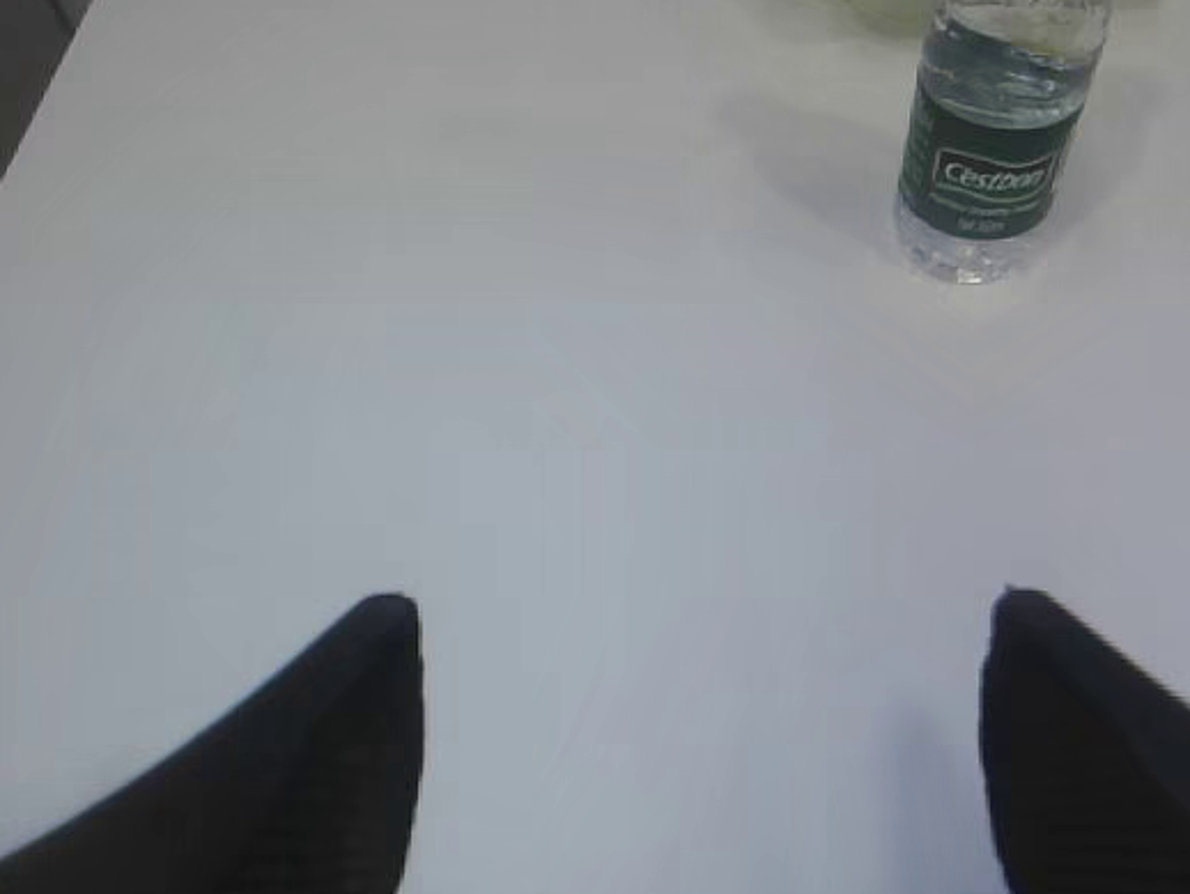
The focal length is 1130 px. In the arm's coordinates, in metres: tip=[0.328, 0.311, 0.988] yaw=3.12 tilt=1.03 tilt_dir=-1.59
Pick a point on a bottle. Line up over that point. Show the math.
Bottle: at (1014, 44)
Spot straight below the gripper: below the image
Gap right in the image ~ 0.102 m
Gap up in the image ~ 0.258 m
Image right, in the arm's axes = (cos(yaw), sin(yaw)) = (cos(3.12), sin(3.12)) = (-1.000, 0.022)
Image up, in the arm's axes = (-sin(yaw), cos(yaw)) = (-0.022, -1.000)
Move = gap right * image right + gap up * image up = 0.102 * (-1.000, 0.022) + 0.258 * (-0.022, -1.000) = (-0.108, -0.256) m
New position = tip + move = (0.328, 0.311) + (-0.108, -0.256) = (0.220, 0.055) m
Length of the move = sqrt((-0.108)**2 + (-0.256)**2) = 0.278 m
Lined up before the move (within 0.02 m)? 0.278 >= 0.02, so no
